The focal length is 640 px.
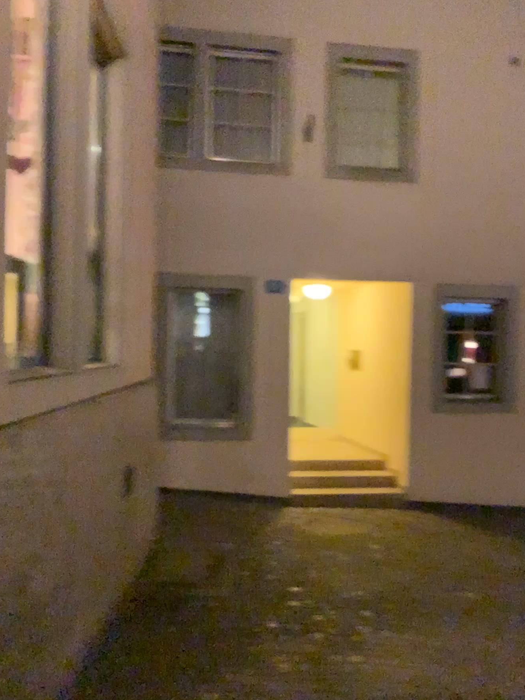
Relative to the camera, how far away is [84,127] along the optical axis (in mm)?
3451

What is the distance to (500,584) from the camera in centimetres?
478

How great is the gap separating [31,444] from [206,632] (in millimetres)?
1842

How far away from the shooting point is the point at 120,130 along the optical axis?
4.42 metres

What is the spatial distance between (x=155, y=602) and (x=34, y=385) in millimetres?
2129

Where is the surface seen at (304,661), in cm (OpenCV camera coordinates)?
(22, 161, 329)

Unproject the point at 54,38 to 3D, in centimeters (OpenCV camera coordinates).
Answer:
(-103, -154, 314)

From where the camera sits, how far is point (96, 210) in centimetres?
395

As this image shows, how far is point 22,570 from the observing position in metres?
2.24

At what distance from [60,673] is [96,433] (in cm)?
124

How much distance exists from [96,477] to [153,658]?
964 mm

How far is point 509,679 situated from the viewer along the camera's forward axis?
3.25 meters

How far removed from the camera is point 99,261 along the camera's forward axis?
3.93 meters

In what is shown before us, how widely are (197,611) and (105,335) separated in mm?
1796

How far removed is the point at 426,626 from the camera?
3.86 meters

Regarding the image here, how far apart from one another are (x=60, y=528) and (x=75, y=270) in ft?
4.38

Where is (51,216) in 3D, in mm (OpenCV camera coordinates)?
(-1012, -642, 3056)

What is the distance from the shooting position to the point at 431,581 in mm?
4708
